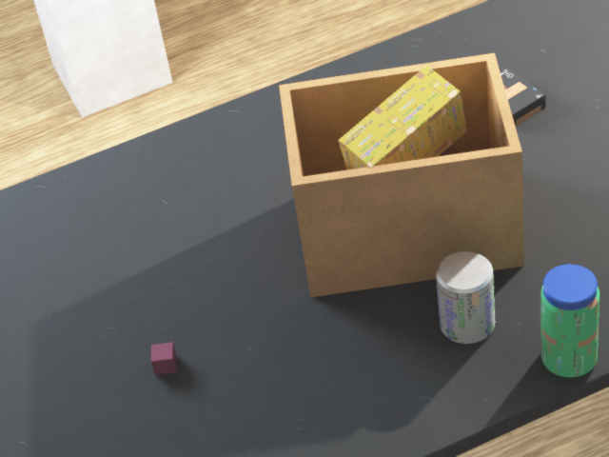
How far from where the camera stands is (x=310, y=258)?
2.149 m

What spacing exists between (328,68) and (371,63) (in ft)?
0.226

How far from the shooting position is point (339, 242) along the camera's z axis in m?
2.132

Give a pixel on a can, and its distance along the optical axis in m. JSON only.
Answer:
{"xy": [465, 297], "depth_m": 2.043}

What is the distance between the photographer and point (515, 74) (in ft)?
7.985

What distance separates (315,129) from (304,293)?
0.233 metres

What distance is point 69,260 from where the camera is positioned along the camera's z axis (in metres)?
2.308

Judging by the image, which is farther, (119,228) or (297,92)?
(119,228)

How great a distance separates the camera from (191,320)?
2.201m

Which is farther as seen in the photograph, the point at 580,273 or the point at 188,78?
the point at 188,78

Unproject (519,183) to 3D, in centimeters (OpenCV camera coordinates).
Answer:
(28.2, -5.9, 208.4)

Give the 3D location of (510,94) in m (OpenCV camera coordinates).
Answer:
(0.313, -0.203, 2.404)

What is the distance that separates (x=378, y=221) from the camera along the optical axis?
2.110m

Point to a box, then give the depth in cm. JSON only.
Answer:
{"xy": [407, 124], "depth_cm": 207.7}

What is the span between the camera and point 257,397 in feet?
6.873

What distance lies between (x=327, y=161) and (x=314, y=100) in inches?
4.69

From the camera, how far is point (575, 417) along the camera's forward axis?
310.5cm

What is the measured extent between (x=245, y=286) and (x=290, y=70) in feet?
5.747

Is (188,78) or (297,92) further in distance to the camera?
(188,78)
